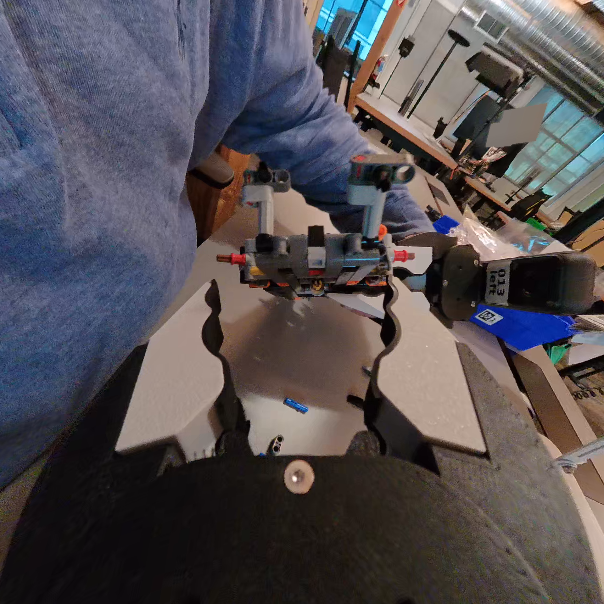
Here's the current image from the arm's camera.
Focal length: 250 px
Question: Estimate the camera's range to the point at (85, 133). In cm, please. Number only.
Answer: 10.3

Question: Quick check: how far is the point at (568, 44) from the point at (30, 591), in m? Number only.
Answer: 7.131

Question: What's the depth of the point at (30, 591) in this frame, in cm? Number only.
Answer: 3.9

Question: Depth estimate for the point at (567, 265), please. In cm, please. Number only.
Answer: 17.0

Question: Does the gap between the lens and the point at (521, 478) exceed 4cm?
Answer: yes

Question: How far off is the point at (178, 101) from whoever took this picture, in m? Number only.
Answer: 0.146

